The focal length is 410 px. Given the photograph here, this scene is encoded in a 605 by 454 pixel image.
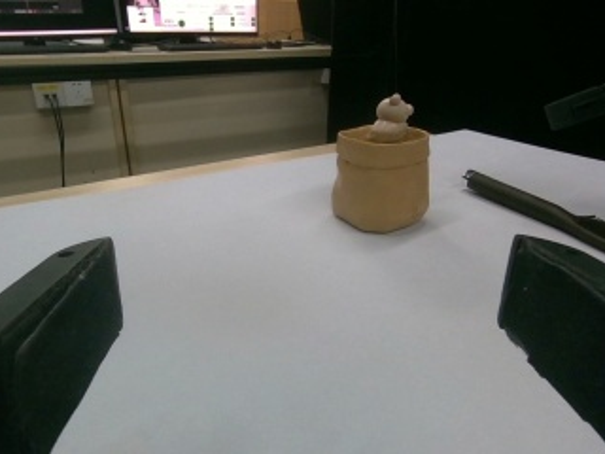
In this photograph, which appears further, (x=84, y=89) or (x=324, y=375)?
(x=84, y=89)

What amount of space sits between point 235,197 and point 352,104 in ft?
3.91

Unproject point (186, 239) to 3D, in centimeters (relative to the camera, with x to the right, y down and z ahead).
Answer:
(-9.6, 1.0, 33.2)

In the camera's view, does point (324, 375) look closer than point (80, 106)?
Yes

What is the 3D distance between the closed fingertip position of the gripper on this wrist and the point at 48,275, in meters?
0.06

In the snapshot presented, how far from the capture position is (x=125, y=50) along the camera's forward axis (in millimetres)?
1407

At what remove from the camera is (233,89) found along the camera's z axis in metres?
1.54

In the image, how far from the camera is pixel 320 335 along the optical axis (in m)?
0.23

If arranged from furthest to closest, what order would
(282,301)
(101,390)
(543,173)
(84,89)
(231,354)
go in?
1. (84,89)
2. (543,173)
3. (282,301)
4. (231,354)
5. (101,390)

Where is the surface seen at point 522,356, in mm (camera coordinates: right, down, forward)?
(118, 70, 229)

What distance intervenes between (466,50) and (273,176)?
1.02m

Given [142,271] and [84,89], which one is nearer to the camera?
[142,271]

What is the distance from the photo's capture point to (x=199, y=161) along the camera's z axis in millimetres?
1586

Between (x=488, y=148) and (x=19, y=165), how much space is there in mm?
1346

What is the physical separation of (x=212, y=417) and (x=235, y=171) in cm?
34.3

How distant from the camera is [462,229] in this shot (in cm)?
36.8

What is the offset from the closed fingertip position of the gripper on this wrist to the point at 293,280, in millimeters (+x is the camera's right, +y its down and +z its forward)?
(-7, 30, 171)

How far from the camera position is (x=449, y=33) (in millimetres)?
1271

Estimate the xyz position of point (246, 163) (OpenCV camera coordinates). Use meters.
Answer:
(-0.081, -0.091, 0.586)

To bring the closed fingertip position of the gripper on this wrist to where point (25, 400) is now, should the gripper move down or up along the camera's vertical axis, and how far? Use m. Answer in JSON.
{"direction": "down", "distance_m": 0.018}

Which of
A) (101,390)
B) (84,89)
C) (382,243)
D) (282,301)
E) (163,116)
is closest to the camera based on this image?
(101,390)

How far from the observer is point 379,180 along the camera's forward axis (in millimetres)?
331

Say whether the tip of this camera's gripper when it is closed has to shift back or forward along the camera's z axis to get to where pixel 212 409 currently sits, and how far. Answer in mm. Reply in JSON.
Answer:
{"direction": "forward", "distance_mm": 73}

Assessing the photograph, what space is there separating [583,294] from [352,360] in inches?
6.26

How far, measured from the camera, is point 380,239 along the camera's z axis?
346mm

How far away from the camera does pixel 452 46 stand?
4.171 ft

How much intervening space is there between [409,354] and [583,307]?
162mm
